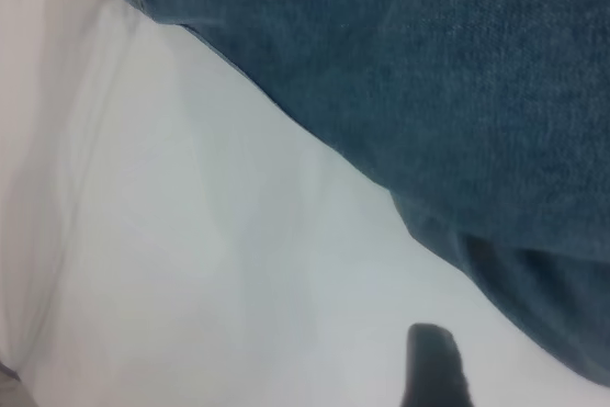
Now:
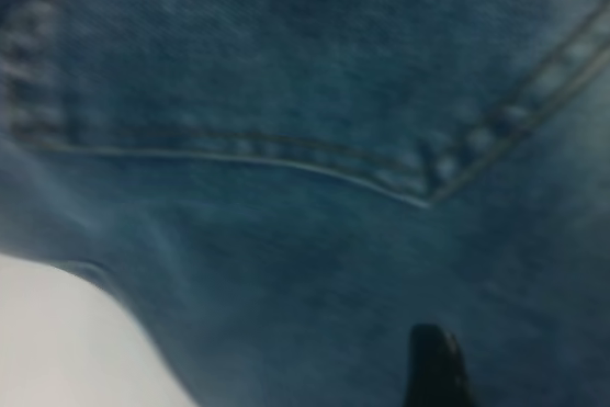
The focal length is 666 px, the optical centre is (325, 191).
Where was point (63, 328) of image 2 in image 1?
[245, 138]
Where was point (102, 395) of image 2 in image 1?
[274, 177]
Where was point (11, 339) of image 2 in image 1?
[215, 155]
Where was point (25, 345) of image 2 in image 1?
[224, 156]
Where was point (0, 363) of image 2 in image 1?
[211, 173]
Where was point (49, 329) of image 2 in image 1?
[237, 141]
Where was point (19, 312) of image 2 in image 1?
[217, 135]
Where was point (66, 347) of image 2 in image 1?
[248, 150]
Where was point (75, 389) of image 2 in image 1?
[257, 178]
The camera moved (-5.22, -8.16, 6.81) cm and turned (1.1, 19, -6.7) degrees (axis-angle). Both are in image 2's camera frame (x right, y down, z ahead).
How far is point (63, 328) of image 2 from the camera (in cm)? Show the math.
Same point in image 1: (245, 138)
Lens distortion: small
Corrected for the turn = (245, 138) rotated by (-1.1, -19, 6.7) degrees = (10, 123)
Disparity in y = 123 - 328 = -205 px
Pixels from centre = 123 - 191 = -68 px
Depth = (focal length * move down - pixels from centre * move ahead) / disparity = (666 * (-8.16) - (-68) * 6.81) / (-205) = (-5434.56 - (-463.08)) / (-205) = -4971.48 / (-205) = 24.3 cm
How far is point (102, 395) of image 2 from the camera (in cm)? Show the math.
Same point in image 1: (274, 177)
Lens distortion: small
Corrected for the turn = (274, 177) rotated by (-1.1, -19, 6.7) degrees = (39, 169)
Disparity in y = 169 - 395 = -226 px
Pixels from centre = 169 - 191 = -22 px
Depth = (focal length * move down - pixels from centre * move ahead) / disparity = (666 * (-8.16) - (-22) * 6.81) / (-226) = (-5434.56 - (-149.82)) / (-226) = -5284.74 / (-226) = 23.4 cm
